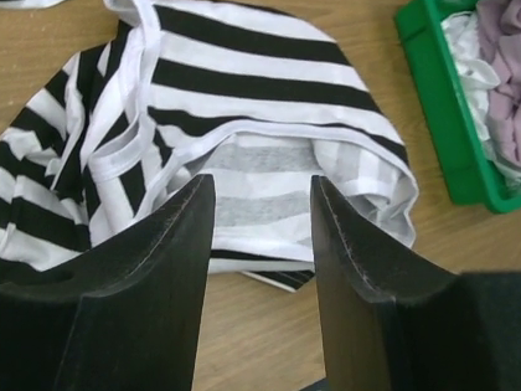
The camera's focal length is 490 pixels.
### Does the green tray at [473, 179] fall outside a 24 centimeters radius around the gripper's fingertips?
Yep.

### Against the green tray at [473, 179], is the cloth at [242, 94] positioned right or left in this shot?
Left.

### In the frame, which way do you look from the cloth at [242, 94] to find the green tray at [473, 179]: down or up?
Down.

